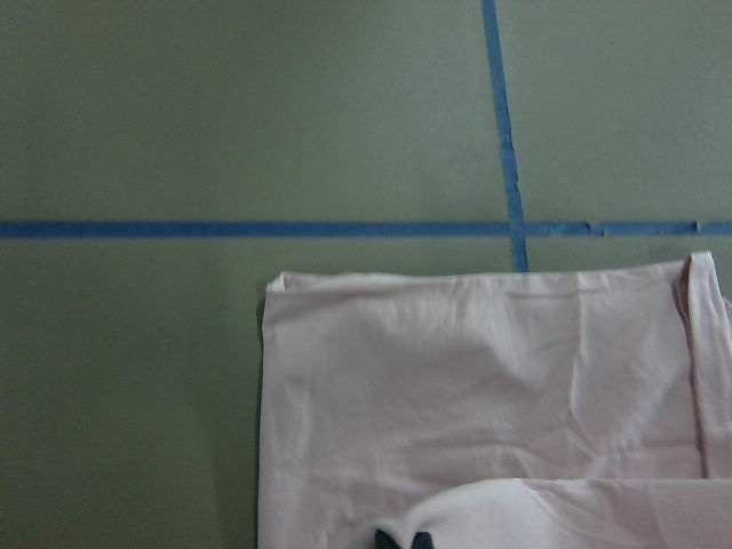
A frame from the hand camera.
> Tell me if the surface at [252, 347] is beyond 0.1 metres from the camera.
Yep.
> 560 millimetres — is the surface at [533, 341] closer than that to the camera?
Yep.
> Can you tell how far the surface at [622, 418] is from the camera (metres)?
Its depth is about 0.313 metres.
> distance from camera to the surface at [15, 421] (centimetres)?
Looks like 27.8 centimetres.
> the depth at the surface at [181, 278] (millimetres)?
It's roughly 305 millimetres from the lens.
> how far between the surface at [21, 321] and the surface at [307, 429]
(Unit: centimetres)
Looks like 16.7 centimetres.
